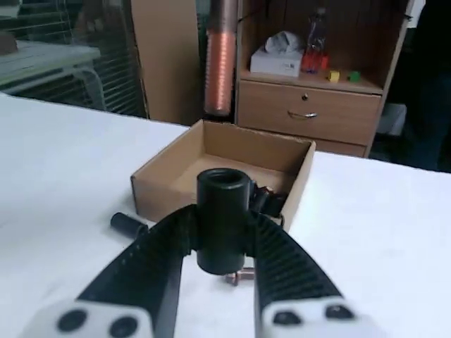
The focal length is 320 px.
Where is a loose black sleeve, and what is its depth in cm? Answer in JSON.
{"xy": [128, 224], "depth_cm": 29.4}
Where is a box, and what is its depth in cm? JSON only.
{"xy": [163, 177], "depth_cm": 36.7}
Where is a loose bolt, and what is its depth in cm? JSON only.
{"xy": [239, 278], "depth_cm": 26.3}
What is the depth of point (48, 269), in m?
0.26
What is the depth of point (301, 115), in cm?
127.7
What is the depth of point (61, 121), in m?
0.50
